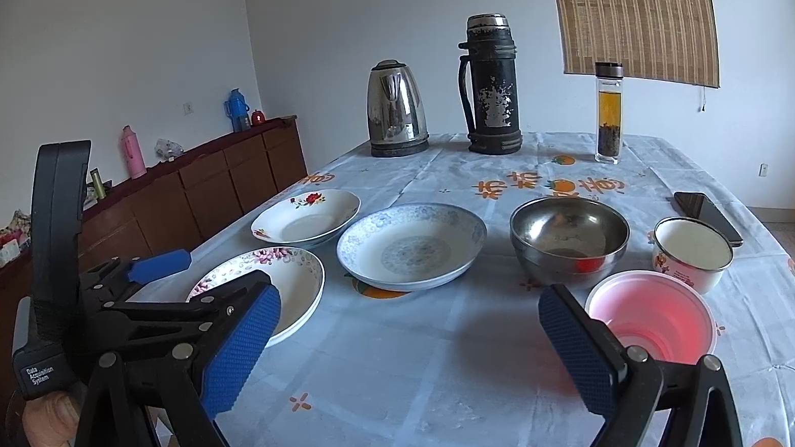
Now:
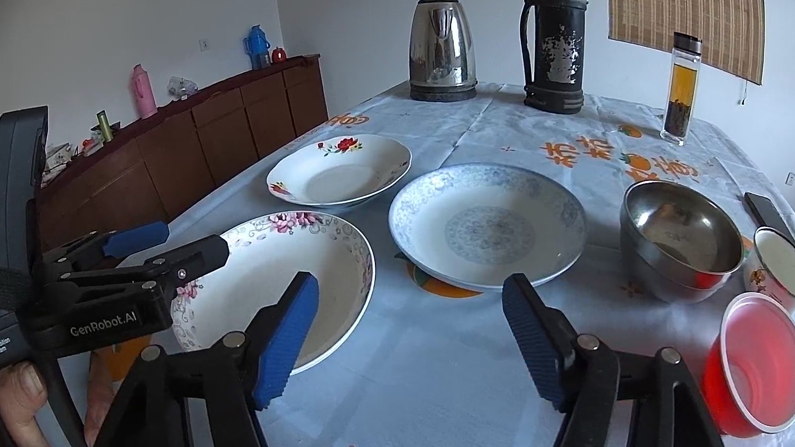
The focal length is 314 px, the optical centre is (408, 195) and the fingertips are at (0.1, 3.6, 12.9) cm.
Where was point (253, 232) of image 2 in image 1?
[242, 264]
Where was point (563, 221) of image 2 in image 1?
[473, 240]
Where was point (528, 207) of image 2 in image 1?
[449, 233]
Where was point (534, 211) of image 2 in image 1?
[453, 235]
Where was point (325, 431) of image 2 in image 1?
[289, 386]
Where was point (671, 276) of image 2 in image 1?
[556, 269]
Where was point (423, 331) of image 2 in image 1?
[360, 320]
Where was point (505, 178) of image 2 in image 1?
[431, 213]
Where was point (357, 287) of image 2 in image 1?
[314, 293]
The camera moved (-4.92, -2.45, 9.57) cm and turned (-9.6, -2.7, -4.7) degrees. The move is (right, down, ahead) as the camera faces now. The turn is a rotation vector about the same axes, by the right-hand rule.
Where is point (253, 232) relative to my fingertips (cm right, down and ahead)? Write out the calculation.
Match in image 1: (242, 264)
Lens distortion: too large to triangulate
Depth ≈ 26.0 cm
Right of the camera ≈ -14.1 cm
Down from the camera ≈ 3.4 cm
Offset = (right, down, depth) - fingertips = (-14.1, 3.4, 26.0) - (0.1, 3.6, 12.9) = (-14.2, -0.2, 13.1) cm
Would closing now pinch that exact spot? no
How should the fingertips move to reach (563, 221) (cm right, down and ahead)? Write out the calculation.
Match in image 1: (473, 240)
Lens distortion: too large to triangulate
Depth ≈ 25.3 cm
Right of the camera ≈ 13.8 cm
Down from the camera ≈ 2.3 cm
Offset = (right, down, depth) - fingertips = (13.8, 2.3, 25.3) - (0.1, 3.6, 12.9) = (13.7, -1.3, 12.4) cm
Would closing now pinch that exact spot? no
